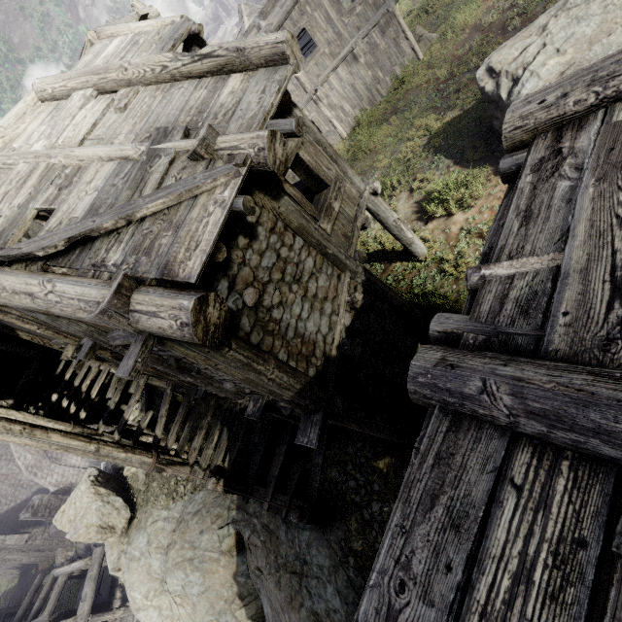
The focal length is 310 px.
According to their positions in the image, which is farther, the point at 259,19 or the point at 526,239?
the point at 259,19

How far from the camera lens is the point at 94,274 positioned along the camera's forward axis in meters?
3.93

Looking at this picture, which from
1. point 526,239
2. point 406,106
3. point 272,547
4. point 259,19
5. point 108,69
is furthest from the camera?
point 259,19

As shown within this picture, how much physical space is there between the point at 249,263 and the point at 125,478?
16.3 metres

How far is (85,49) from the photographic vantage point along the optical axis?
8.17 metres

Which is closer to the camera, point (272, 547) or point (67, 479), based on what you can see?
point (272, 547)

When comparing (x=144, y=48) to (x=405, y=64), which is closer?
(x=144, y=48)

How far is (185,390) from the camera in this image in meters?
9.47

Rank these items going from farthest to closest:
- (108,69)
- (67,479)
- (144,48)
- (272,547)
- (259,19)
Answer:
(67,479) → (259,19) → (272,547) → (144,48) → (108,69)

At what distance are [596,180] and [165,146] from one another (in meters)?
5.07

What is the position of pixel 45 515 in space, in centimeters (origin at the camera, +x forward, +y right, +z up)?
(1994, -1704, -1312)

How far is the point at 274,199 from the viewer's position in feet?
16.3

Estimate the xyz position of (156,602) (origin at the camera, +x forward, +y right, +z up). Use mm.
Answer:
(11664, -5777, -10917)

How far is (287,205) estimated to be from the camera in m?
5.11

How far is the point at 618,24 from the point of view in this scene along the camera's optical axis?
641cm

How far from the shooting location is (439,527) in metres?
1.58

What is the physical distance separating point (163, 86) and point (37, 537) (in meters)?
36.6

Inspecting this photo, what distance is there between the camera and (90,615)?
615 inches

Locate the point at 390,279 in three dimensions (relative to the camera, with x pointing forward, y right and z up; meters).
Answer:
(9.53, 2.43, 0.97)

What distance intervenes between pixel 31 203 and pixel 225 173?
3.70 metres

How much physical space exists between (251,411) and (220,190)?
421cm

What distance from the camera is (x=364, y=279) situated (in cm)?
636

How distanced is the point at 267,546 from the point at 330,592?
2256 millimetres
